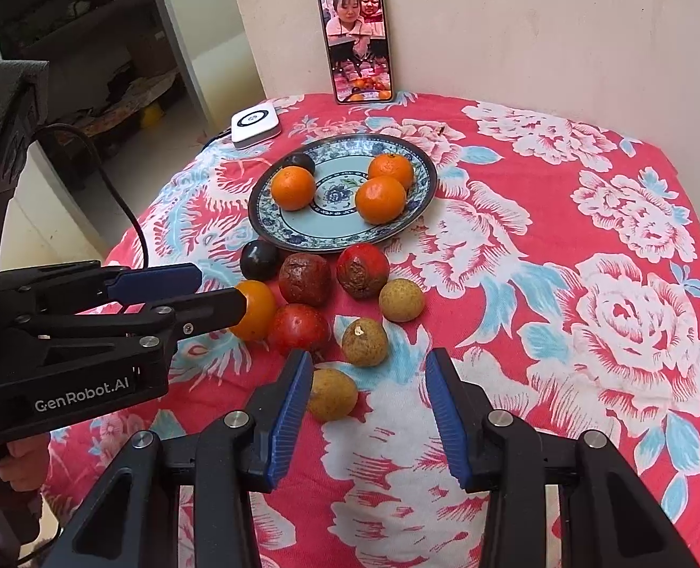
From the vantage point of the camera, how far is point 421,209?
0.211 meters

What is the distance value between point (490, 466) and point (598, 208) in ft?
0.785

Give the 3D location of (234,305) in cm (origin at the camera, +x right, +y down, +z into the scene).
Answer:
(-5.6, 1.1, 15.2)

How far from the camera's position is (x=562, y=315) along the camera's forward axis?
0.529ft

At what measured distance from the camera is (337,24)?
11.39 inches

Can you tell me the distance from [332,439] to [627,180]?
1.080 feet

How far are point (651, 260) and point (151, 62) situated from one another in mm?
3563

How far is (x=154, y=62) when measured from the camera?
2135 mm

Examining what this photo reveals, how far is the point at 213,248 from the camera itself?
24.8 cm

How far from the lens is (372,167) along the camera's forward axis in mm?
231

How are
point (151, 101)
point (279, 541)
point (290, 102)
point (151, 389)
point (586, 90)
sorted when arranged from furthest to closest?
point (151, 101)
point (290, 102)
point (586, 90)
point (279, 541)
point (151, 389)

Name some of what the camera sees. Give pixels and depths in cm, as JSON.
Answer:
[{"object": "small tan oval fruit", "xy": [331, 394], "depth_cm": 14.3}, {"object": "loose orange", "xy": [256, 310], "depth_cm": 17.5}]

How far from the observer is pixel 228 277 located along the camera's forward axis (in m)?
0.225

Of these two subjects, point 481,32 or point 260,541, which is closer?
point 260,541

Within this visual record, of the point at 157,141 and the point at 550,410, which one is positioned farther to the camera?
the point at 157,141

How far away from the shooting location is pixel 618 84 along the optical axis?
21.8 centimetres

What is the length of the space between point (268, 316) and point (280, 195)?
10.2cm

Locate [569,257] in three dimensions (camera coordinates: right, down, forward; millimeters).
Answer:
(146, -17, 183)
